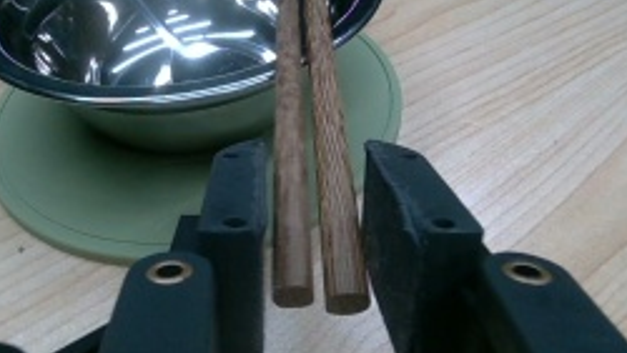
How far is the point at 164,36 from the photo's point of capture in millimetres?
210

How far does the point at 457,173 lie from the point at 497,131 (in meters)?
0.03

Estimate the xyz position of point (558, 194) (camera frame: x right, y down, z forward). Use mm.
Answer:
(77, 5, 181)

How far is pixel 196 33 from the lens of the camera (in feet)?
0.71

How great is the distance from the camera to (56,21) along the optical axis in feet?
0.65

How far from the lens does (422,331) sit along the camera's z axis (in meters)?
0.08

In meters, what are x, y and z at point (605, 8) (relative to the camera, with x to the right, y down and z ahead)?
(0.134, -0.078, 0.261)

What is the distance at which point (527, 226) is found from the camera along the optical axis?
0.17 m

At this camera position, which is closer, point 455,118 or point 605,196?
point 605,196

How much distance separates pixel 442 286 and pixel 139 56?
17.0 centimetres

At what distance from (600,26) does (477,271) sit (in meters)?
0.22

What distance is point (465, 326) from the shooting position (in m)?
0.08

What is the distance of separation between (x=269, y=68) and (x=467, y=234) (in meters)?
0.07

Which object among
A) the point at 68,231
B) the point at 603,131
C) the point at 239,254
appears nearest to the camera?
the point at 239,254

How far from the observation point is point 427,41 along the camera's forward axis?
243 millimetres

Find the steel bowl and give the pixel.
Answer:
(181, 13)

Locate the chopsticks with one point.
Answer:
(327, 116)

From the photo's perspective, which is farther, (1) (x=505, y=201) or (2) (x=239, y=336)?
(1) (x=505, y=201)

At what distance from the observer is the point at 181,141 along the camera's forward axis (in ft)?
0.57
